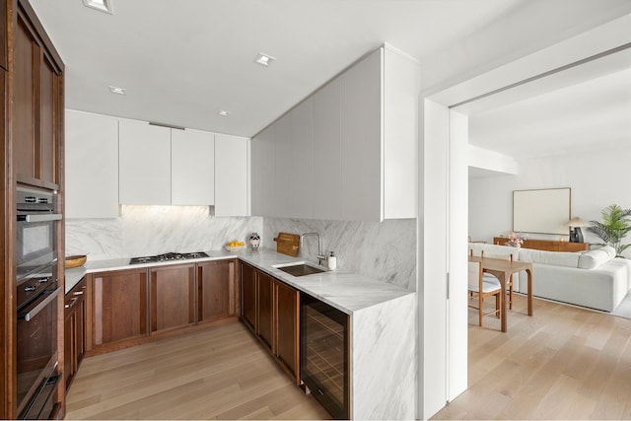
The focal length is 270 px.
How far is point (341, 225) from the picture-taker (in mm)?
2656

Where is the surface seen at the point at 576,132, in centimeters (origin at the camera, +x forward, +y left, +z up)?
(418, -405, 121)

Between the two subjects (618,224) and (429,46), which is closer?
(429,46)

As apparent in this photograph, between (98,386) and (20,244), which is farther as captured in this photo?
(98,386)

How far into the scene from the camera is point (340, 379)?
1.71 m

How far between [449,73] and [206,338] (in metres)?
3.26

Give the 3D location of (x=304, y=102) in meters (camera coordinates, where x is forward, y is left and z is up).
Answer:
(2.43, 0.10, 0.98)

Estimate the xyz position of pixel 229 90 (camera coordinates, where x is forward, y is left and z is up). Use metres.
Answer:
(2.25, 0.72, 1.00)

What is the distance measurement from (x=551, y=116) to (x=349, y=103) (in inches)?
128

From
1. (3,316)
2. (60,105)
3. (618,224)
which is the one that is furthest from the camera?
(618,224)

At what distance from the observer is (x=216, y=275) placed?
3.19 metres

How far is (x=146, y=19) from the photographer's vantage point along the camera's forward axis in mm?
1424

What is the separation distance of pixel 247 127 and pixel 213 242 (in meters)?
1.63

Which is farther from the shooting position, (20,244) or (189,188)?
(189,188)

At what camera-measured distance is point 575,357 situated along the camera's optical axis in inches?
101

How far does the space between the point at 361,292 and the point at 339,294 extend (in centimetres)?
17

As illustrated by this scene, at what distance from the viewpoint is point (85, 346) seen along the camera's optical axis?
2.51m

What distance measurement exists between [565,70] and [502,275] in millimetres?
2514

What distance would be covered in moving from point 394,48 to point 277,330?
91.7 inches

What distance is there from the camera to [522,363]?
2.46 metres

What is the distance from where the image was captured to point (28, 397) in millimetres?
1287

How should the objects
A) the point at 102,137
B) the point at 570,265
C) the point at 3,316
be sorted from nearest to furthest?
the point at 3,316
the point at 102,137
the point at 570,265

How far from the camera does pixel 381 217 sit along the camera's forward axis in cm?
164
